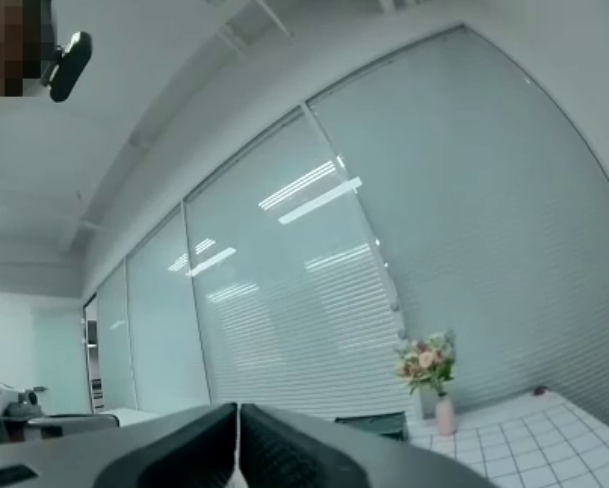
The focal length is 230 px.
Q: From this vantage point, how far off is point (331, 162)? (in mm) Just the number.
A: 1171
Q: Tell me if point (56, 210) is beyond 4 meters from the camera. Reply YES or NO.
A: NO
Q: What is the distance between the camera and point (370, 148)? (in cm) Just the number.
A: 109.9
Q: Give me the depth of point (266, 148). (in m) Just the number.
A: 1.402
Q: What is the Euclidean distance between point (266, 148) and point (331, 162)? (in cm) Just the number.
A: 46.4
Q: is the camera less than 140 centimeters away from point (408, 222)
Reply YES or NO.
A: YES
